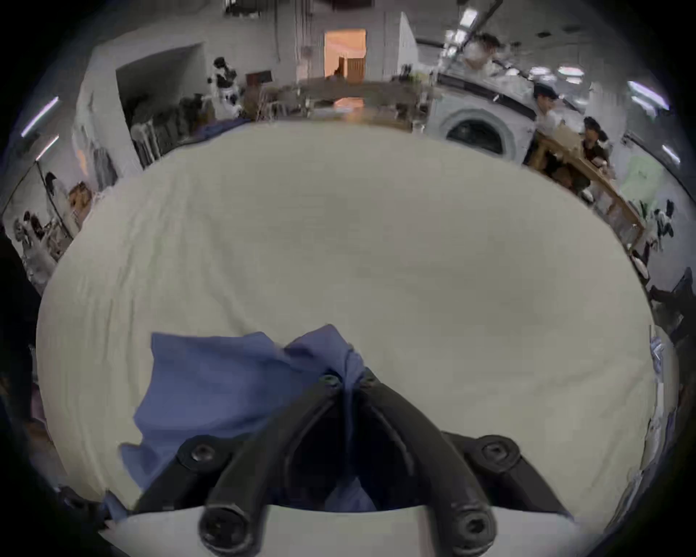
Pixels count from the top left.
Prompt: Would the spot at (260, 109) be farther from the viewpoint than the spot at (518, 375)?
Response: Yes.

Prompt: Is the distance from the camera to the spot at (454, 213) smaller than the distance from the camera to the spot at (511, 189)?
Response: Yes.

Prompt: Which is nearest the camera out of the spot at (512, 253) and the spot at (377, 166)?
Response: spot at (512, 253)

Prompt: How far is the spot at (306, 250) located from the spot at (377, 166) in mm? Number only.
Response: 229

